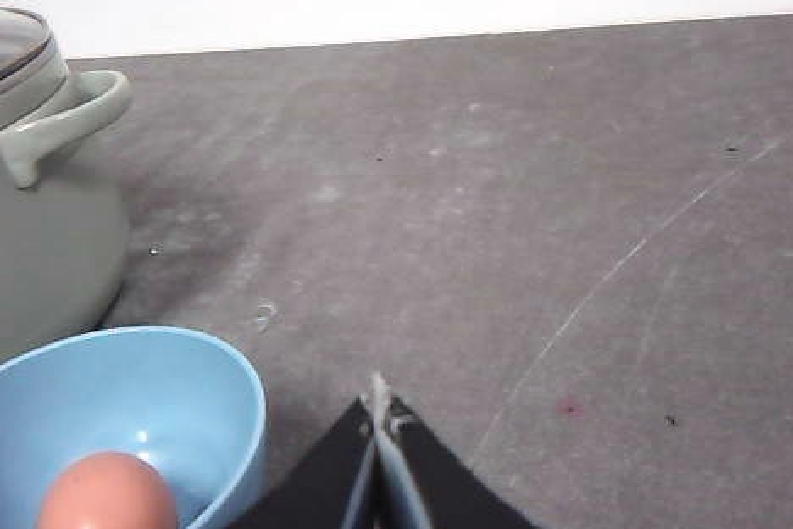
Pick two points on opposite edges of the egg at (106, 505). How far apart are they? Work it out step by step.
Physical size ≈ 4.1 cm
Opposite edges: (43, 505), (173, 505)
Size in pixels = 173 − 43 = 130 px
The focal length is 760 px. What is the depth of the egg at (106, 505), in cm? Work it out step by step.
Depth = focal length × physical size / size in pixels = 760 × 4.1 / 130 = 24.0 cm
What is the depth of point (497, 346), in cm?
34.1
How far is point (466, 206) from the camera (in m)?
0.455
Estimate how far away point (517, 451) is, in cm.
28.7
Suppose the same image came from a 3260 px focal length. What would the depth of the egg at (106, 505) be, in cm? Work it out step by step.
Depth = focal length × physical size / size in pixels = 3260 × 4.1 / 130 = 102.8 cm
